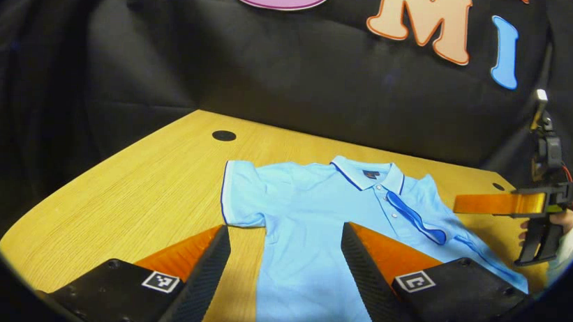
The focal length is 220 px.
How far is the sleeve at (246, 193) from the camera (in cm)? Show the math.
Physical size ≈ 9.0 cm
Edges: (221, 191), (287, 198)
Size in the image = sqrt((287 - 221)^2 + (198 - 191)^2) = 66 px
Distance from the camera = focal length * physical size / size in the image = 220 * 9.0 / 66 = 30.0 cm
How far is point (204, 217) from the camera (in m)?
0.222
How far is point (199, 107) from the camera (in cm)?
57.4
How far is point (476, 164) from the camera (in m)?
0.552
